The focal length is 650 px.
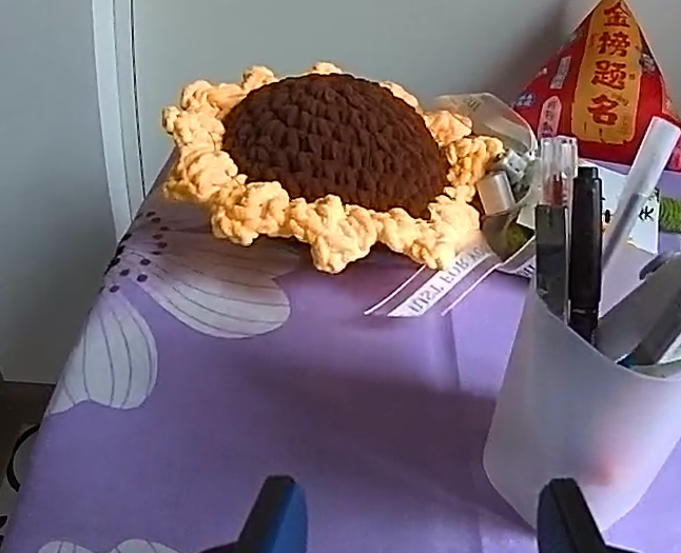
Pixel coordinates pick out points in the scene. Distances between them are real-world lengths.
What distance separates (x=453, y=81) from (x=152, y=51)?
13.15 inches

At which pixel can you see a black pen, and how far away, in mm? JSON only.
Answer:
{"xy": [583, 256], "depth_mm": 202}

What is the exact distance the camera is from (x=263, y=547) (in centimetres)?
9.5

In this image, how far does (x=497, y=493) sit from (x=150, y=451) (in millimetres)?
146

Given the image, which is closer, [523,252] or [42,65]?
[523,252]

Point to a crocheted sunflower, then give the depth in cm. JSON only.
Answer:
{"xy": [328, 166], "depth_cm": 33.7}

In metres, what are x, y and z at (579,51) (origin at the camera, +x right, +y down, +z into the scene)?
(0.228, -0.228, 0.582)

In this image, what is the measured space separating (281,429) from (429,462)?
0.065 metres

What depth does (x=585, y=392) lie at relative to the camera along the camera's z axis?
18.8 centimetres

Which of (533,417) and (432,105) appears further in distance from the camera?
(432,105)

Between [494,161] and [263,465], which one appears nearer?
[263,465]

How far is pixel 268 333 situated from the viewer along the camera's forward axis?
32.3 cm

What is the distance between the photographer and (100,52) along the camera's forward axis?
2.016 feet

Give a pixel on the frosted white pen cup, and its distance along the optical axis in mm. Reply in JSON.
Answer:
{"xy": [591, 419], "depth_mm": 191}

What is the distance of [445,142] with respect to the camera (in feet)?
1.357

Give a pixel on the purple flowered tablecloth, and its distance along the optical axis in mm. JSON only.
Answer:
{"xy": [386, 403], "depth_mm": 287}

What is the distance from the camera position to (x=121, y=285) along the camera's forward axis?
1.130ft

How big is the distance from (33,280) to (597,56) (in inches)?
27.60

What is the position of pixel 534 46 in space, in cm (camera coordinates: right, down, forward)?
(20.6, -25.6, 65.8)

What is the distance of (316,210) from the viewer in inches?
12.68

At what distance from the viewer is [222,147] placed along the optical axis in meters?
0.371
